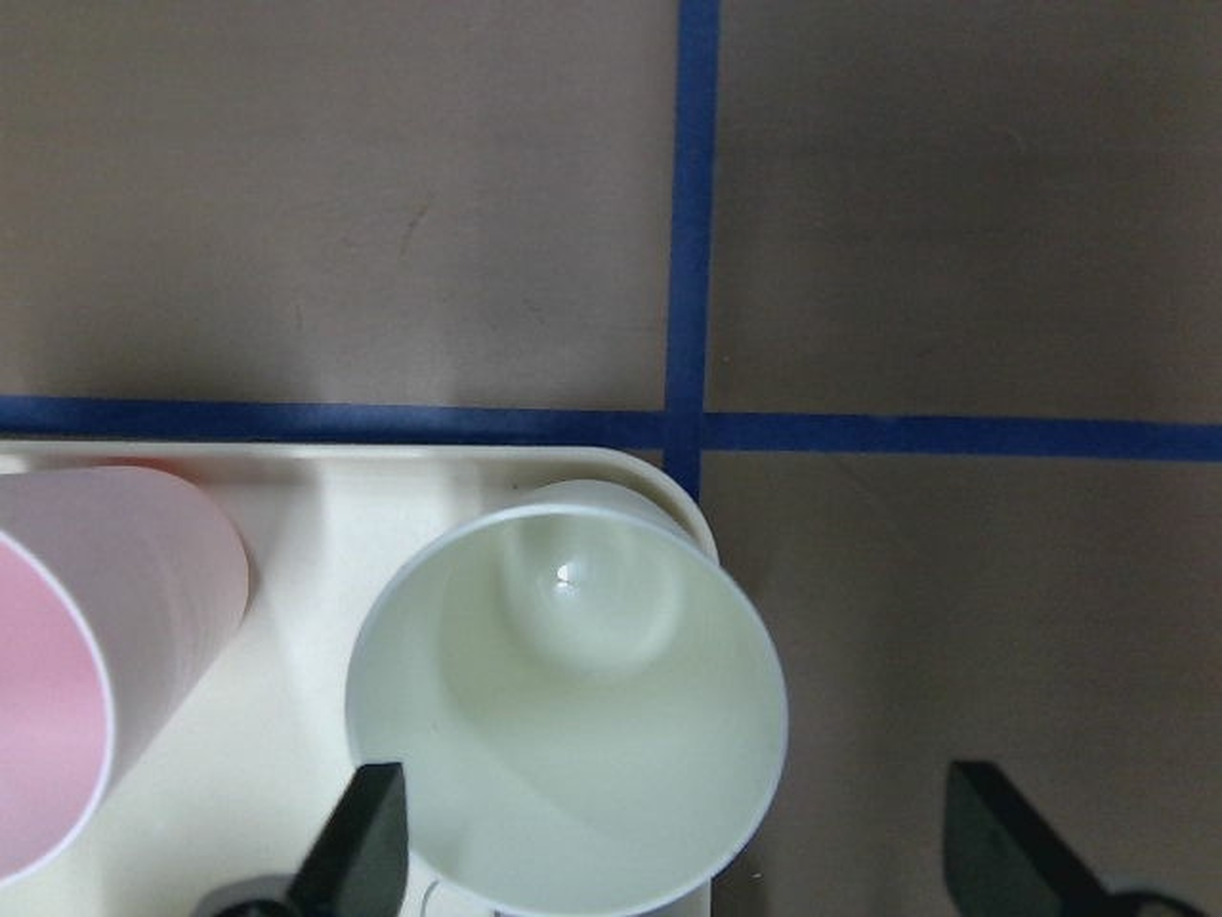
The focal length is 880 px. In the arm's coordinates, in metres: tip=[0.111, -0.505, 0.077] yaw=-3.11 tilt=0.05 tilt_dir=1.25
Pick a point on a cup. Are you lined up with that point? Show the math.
Cup: pixel (121, 562)
Where the gripper would land: (669, 656)
Error right in the picture ≈ -0.110 m
Error up in the picture ≈ 0.036 m
Picture right, in the arm's axes = (cos(yaw), sin(yaw)) = (cos(-3.11), sin(-3.11)) = (-1.000, -0.032)
Picture up, in the arm's axes = (-sin(yaw), cos(yaw)) = (0.032, -1.000)
Move = error right * picture right + error up * picture up = -0.110 * (-1.000, -0.032) + 0.036 * (0.032, -1.000) = (0.111, -0.032) m
Goal = tip + move = (0.111, -0.505) + (0.111, -0.032) = (0.222, -0.537) m
Distance to move = sqrt(0.111^2 + (-0.032)^2) = 0.116 m
Lined up (within 0.02 m)? 0.116 >= 0.02, so no
